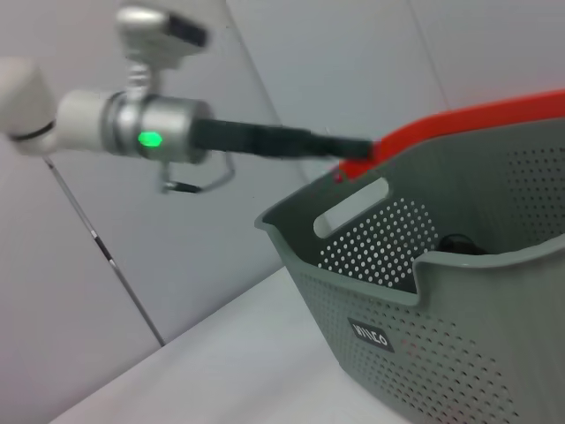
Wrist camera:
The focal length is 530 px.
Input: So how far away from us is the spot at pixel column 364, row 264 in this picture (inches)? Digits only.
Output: 25
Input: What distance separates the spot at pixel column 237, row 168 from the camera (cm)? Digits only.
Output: 95
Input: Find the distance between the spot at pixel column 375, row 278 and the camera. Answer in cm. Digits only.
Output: 63
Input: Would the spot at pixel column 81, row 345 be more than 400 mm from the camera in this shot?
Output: Yes.
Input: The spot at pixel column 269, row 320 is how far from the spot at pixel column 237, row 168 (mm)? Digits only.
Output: 291
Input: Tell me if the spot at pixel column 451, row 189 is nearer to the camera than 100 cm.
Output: Yes.
